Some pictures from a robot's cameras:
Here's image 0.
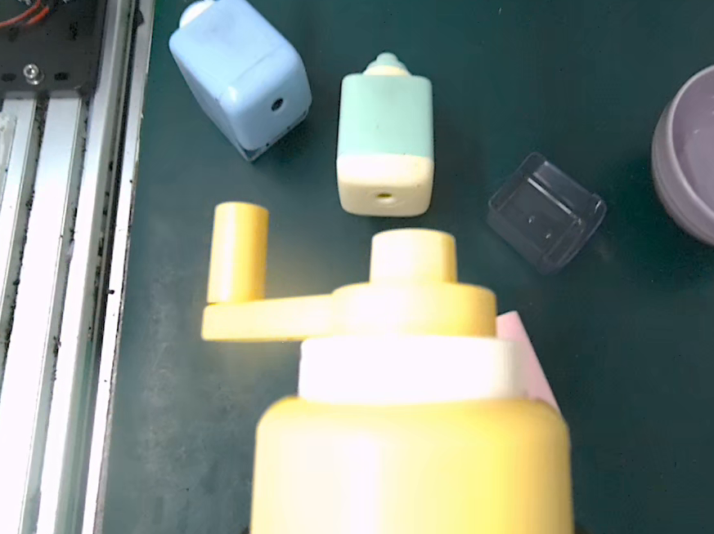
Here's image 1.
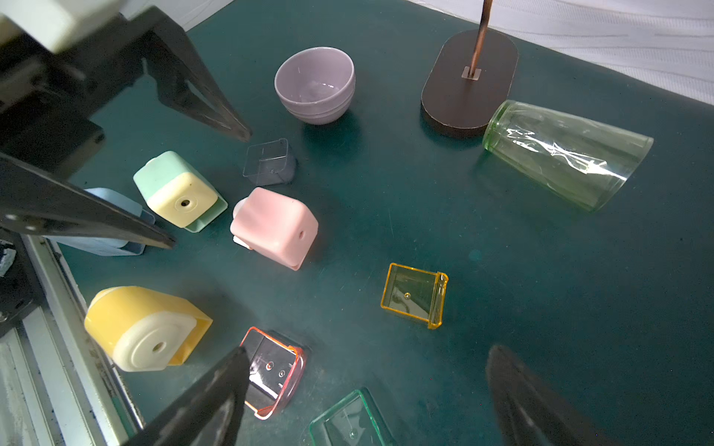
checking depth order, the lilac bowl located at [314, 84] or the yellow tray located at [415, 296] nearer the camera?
the yellow tray
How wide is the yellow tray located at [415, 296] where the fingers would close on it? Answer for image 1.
2.6 inches
